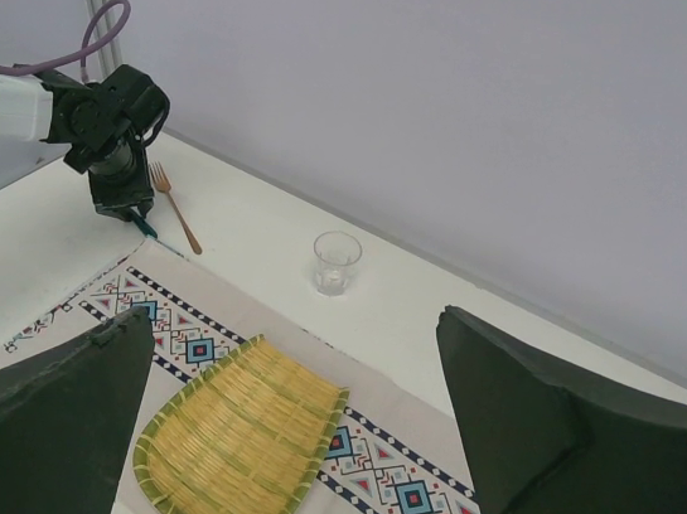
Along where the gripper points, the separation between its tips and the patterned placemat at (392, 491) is 5 cm.
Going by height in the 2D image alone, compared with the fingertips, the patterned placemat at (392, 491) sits lower.
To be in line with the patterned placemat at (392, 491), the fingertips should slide 10 cm to the right.
